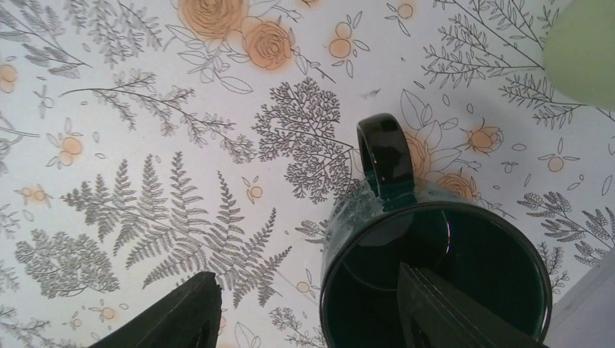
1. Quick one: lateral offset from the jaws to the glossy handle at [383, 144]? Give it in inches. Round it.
right 1 inch
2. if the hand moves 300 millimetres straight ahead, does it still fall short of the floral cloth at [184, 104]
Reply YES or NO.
NO
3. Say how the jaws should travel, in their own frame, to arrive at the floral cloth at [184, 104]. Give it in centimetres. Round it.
left 8 centimetres, up 3 centimetres, forward 12 centimetres
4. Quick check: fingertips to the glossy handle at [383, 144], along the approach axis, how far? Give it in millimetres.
49 millimetres
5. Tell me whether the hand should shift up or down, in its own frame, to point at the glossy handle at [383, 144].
up
